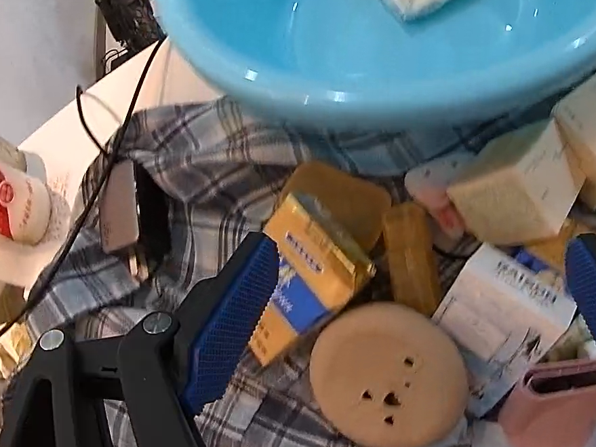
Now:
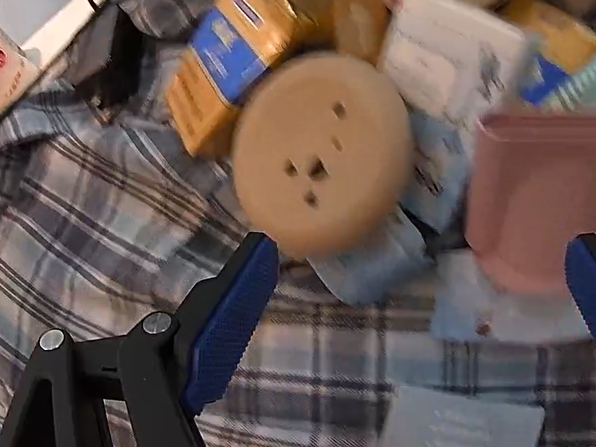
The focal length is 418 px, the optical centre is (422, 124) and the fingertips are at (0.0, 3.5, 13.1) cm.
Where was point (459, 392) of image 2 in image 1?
out of view
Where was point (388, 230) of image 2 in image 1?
[448, 434]
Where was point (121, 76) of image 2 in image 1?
[151, 237]
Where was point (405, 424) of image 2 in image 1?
out of view
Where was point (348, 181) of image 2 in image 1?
[419, 411]
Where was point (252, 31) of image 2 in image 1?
[313, 276]
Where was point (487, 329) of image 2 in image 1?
out of view
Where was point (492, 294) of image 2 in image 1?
out of view
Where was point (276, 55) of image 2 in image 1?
[341, 305]
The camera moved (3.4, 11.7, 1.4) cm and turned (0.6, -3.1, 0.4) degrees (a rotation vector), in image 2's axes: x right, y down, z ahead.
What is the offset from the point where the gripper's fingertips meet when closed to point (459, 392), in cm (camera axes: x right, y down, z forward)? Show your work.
In image 1: out of view, so can't triangulate
Depth by eye ≈ 15.7 cm
Right of the camera ≈ 1.6 cm
Down from the camera ≈ 11.9 cm
Offset = (right, down, depth) − fingertips = (1.6, 11.9, 15.7) − (0.0, 3.5, 13.1) = (1.6, 8.4, 2.6) cm
Would closing now pinch that exact spot? no
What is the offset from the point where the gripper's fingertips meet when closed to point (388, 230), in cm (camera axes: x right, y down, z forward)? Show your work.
In image 1: (448, 434)
Lens distortion: too large to triangulate
Depth by eye ≈ 15.4 cm
Right of the camera = (x − centre x) × depth / focal length = (388 − 422) × 15.4 / 418 = -1.3 cm
Down from the camera = (y − centre y) × depth / focal length = (230 − 124) × 15.4 / 418 = 3.9 cm
Offset = (right, down, depth) − fingertips = (-1.3, 3.9, 15.4) − (0.0, 3.5, 13.1) = (-1.3, 0.4, 2.3) cm
Would closing now pinch that exact spot? no
